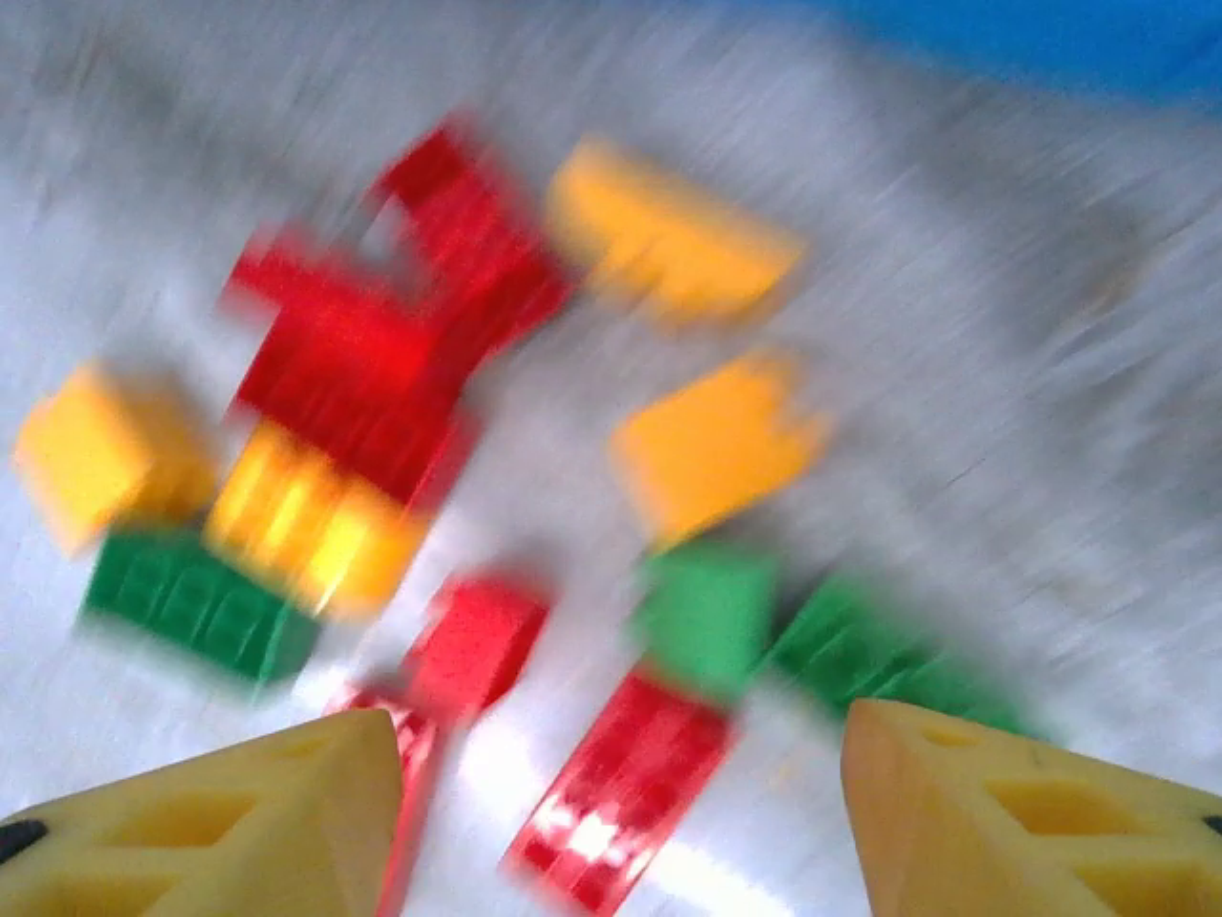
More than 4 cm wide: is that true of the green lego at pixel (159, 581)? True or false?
False.
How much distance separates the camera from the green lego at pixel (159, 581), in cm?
Roughly 21.5 cm.
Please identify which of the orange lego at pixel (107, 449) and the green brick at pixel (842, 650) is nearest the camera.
The green brick is the nearer one.
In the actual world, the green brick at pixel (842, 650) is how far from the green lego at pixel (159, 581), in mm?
Somewhere around 191 mm.
